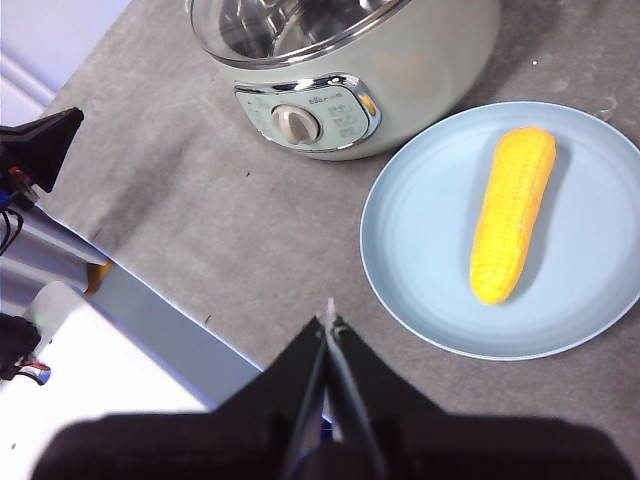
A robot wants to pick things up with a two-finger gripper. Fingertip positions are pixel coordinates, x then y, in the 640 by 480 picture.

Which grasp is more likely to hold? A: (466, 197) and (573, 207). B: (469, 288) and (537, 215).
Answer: A

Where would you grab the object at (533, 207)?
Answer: [[471, 219], [555, 227]]

